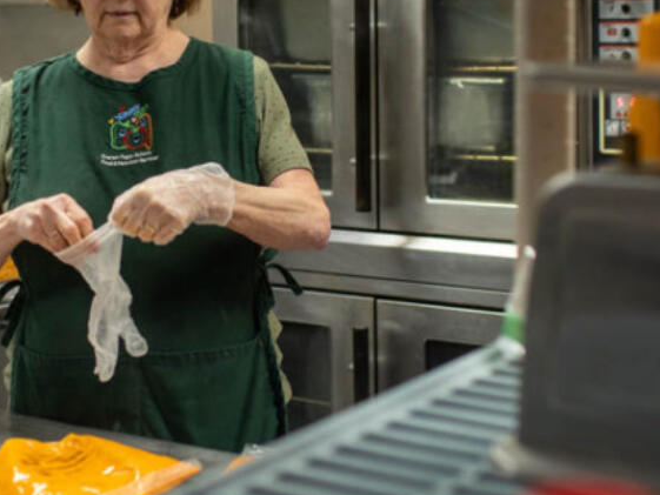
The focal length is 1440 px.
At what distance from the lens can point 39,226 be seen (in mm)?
2278

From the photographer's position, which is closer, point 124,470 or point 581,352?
point 581,352

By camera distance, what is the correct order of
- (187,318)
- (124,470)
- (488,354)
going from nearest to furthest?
(488,354), (124,470), (187,318)

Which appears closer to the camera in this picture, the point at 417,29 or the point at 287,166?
the point at 287,166

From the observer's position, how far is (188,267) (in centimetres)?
248

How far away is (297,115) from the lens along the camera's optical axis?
4.28 meters

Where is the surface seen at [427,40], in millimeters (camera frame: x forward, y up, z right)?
(3916, 559, 263)

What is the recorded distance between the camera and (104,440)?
82.4 inches

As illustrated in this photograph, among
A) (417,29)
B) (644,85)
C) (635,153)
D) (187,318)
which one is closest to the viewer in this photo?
(644,85)

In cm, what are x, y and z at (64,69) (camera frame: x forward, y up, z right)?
(262, 33, -49)

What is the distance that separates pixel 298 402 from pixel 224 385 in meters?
1.78

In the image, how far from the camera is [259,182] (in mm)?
2619

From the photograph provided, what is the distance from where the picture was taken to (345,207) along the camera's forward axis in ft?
13.4

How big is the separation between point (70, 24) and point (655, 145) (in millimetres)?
4828

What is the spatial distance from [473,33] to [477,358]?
2.82 metres

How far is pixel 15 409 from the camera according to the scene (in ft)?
8.34

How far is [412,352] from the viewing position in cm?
403

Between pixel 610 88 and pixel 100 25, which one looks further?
pixel 100 25

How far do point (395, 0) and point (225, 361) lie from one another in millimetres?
1679

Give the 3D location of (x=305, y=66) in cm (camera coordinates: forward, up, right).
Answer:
(419, 53, -7)

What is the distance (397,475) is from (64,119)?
1.77 m

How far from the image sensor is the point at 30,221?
2.28m

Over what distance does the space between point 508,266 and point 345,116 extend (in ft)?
2.03
